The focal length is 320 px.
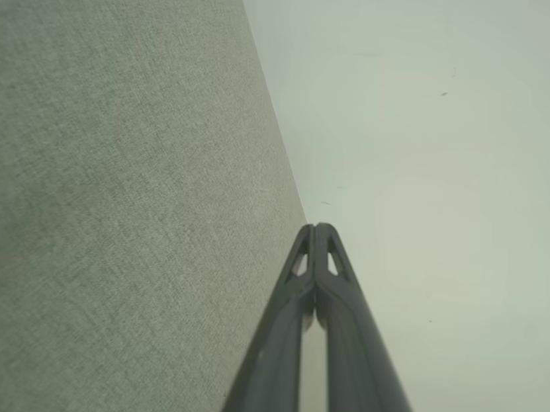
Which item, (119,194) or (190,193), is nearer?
(119,194)

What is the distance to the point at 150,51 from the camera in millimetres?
224

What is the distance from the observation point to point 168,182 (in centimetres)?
22.0

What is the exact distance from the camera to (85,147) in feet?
0.548

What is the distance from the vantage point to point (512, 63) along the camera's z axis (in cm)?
40.6

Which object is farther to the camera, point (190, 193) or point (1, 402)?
point (190, 193)

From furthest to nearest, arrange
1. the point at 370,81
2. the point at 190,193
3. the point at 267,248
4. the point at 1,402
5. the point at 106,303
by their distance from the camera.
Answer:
the point at 370,81
the point at 267,248
the point at 190,193
the point at 106,303
the point at 1,402

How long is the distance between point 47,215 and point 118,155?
0.170 feet

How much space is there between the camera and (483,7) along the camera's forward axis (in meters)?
0.392

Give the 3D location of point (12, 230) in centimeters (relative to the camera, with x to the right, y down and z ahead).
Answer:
(-10.2, 1.0, 13.2)

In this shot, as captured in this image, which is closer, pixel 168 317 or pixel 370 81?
pixel 168 317

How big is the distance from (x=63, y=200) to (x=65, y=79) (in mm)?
59

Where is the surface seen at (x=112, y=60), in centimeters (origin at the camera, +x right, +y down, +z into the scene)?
(-9.0, -8.1, 19.2)

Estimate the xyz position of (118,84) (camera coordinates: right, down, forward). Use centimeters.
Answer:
(-8.7, -6.8, 19.3)

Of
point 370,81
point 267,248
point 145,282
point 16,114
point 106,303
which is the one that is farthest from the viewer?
point 370,81

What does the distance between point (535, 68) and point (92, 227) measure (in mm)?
539

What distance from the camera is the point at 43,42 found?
155 mm

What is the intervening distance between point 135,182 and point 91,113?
0.041m

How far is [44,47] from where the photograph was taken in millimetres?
155

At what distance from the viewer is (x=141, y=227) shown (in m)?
0.191

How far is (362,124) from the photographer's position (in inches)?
18.97

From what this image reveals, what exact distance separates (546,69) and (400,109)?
0.655 feet
